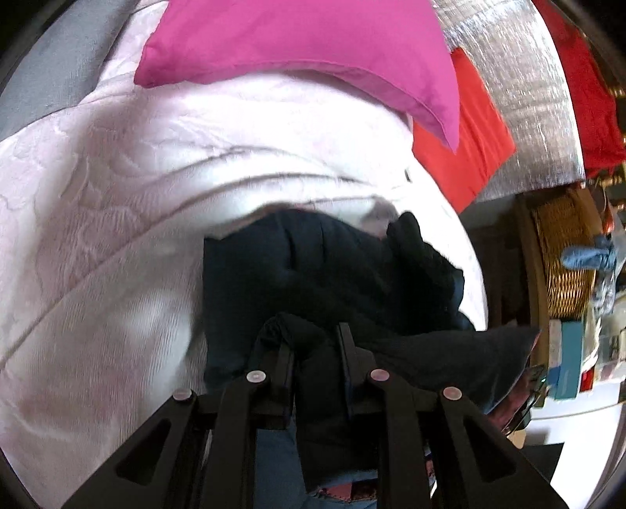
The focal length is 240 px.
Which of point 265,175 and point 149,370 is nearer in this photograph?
point 149,370

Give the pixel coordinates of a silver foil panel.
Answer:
[520,78]

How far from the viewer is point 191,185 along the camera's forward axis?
0.453 ft

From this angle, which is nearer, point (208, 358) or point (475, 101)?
point (208, 358)

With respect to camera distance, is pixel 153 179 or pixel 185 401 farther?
pixel 153 179

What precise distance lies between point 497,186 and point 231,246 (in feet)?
3.300

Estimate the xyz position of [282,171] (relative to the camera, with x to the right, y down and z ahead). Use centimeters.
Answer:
(-2.6, -8.2, 19.3)

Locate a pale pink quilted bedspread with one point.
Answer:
(98,243)

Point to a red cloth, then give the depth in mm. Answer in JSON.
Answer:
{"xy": [473, 133], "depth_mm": 484}

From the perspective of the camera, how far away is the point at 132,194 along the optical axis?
0.115m

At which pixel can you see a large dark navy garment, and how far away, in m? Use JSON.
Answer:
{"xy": [321, 266], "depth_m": 0.166}

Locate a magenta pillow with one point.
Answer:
(313,47)

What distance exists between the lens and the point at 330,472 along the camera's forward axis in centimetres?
6.4

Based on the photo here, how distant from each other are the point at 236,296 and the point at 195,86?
0.605 feet

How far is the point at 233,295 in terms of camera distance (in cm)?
13.0

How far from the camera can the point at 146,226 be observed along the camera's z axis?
11.6 cm

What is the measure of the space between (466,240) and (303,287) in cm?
65.1

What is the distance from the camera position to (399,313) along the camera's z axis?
0.181m

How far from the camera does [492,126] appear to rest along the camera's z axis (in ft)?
1.568

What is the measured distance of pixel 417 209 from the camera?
14.47 inches

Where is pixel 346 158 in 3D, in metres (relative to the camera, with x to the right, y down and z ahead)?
(0.039, -0.129, 0.261)

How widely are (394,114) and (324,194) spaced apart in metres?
0.162

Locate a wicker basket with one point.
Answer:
[566,288]
